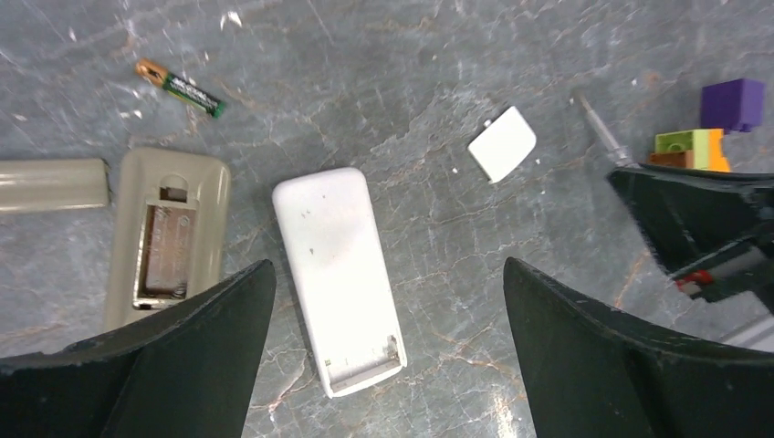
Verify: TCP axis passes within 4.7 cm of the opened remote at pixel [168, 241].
No
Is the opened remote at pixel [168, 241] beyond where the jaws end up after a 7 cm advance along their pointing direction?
No
